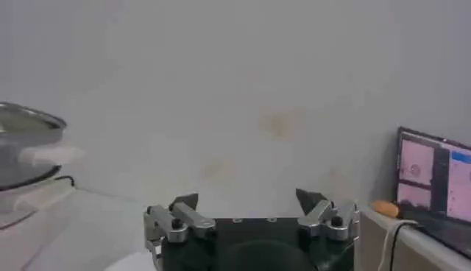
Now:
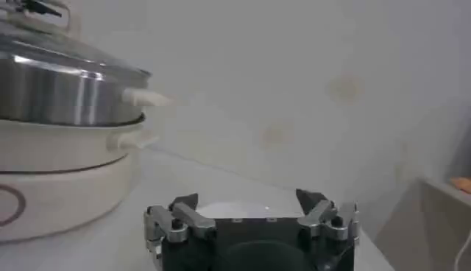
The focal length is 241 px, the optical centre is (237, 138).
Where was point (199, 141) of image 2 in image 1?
[136, 181]
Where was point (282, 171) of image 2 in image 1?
[221, 205]
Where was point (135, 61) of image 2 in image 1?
[67, 102]
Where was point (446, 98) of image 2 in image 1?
[362, 130]
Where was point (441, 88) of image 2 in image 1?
[357, 122]
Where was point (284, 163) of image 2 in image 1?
[223, 197]
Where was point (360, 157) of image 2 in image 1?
[294, 188]
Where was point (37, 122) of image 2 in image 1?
out of view
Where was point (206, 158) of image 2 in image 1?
[144, 198]
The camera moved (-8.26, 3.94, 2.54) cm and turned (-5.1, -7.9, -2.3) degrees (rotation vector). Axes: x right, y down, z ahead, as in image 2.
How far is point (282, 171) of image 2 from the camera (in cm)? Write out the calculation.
Match in image 1: (221, 205)
Lens distortion: small
Corrected for the turn = (221, 205) rotated by (5.1, 7.9, 2.3) degrees = (252, 182)
Parallax in x = 252 - 282 = -30 px
Pixels from centre = 252 - 237 = 15 px
Depth = (focal length * move right - pixels from centre * move ahead) / parallax = (241 * (-8.26) - 15 * 2.54) / (-30) = (-1990.66 - 38.1) / (-30) = -2028.76 / (-30) = 67.6 cm
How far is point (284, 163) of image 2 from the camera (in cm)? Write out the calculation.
Match in image 1: (223, 197)
Lens distortion: small
Corrected for the turn = (223, 197) rotated by (5.1, 7.9, 2.3) degrees = (254, 175)
Parallax in x = 254 - 284 = -30 px
Pixels from centre = 254 - 237 = 17 px
Depth = (focal length * move right - pixels from centre * move ahead) / parallax = (241 * (-8.26) - 17 * 2.54) / (-30) = (-1990.66 - 43.18) / (-30) = -2033.84 / (-30) = 67.8 cm
